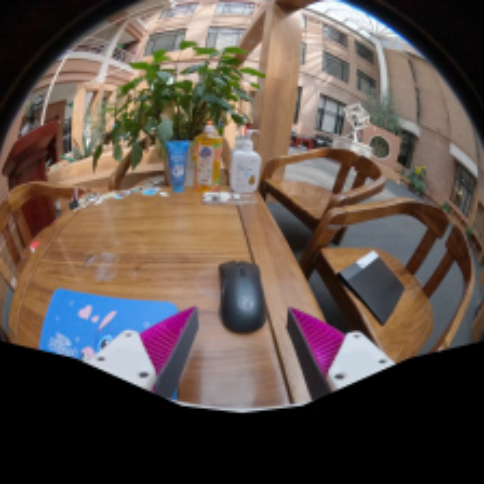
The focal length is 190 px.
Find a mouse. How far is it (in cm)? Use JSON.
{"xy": [243, 305], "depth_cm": 22.3}
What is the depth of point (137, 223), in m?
0.394
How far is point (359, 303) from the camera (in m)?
0.462
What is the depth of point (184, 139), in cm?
83.0
